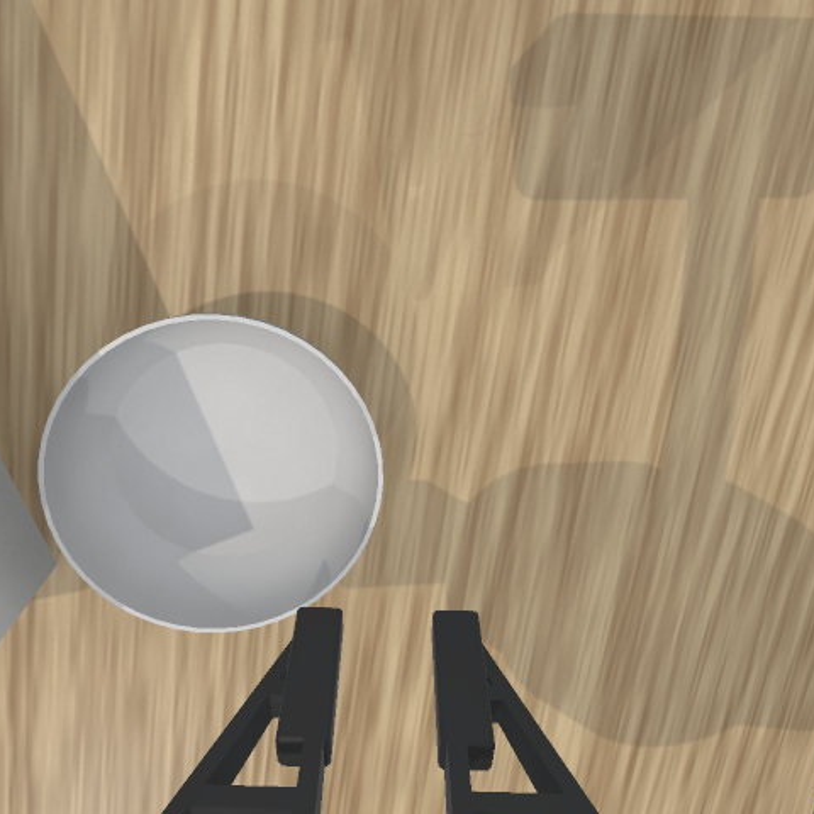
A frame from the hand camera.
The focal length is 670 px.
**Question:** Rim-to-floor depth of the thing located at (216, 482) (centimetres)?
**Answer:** about 2.0 cm

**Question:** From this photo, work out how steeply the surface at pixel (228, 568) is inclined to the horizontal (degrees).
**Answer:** about 50°

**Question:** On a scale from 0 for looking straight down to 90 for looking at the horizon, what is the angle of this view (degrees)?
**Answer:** about 16°

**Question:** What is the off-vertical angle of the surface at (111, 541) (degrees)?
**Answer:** about 26°

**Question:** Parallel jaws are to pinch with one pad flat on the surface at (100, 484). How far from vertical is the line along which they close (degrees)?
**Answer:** about 50°

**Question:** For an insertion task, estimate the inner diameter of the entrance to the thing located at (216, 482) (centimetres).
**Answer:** about 6.9 cm

